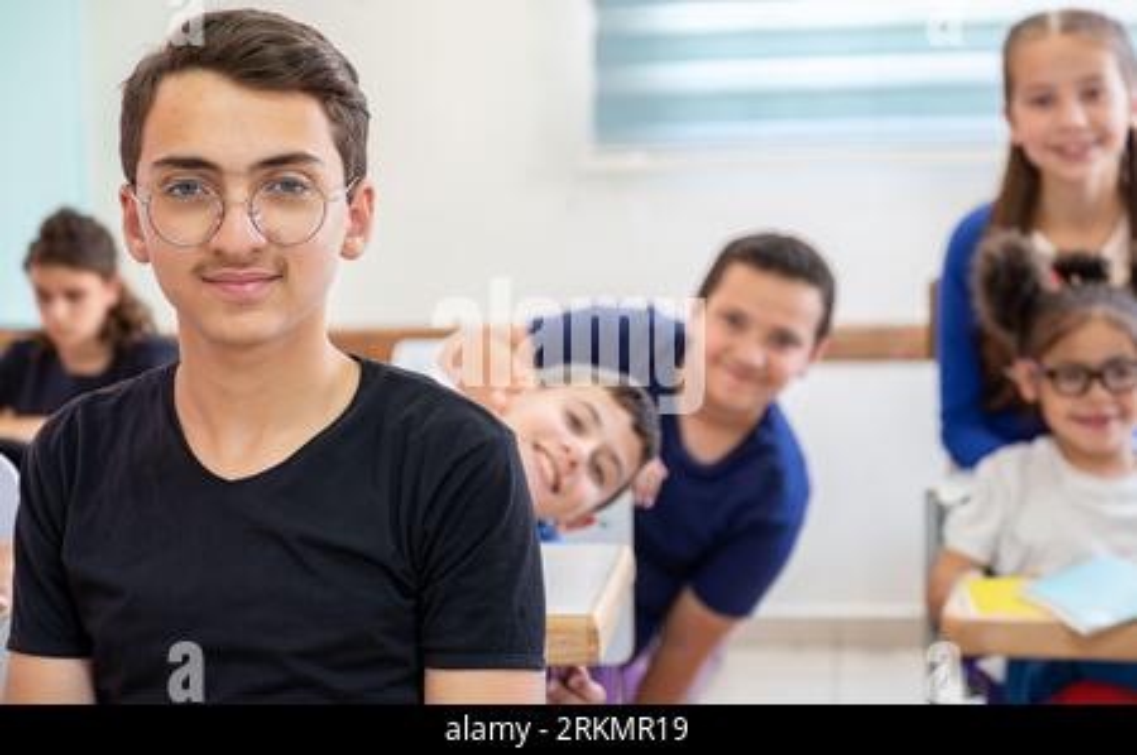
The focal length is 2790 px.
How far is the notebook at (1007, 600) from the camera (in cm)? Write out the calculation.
Opposite edges: (965, 584), (1050, 614)
Actual size ≈ 8.6 cm
Size in the image = √((1050 − 965)² + (614 − 584)²) = 90 px
Depth = focal length × actual size ÷ size in the image = 2790 × 8.6 ÷ 90 = 266.6 cm
